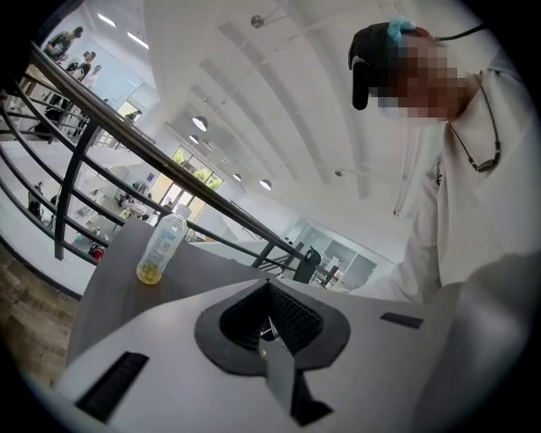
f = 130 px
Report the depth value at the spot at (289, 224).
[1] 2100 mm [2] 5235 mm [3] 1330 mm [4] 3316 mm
[2] 5235 mm
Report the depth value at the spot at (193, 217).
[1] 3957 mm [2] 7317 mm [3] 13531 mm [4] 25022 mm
[2] 7317 mm
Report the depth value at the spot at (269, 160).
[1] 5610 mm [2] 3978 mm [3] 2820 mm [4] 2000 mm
[1] 5610 mm
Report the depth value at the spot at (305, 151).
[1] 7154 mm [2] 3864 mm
[2] 3864 mm
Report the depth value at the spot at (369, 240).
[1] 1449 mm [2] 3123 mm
[2] 3123 mm
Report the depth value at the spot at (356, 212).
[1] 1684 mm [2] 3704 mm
[2] 3704 mm
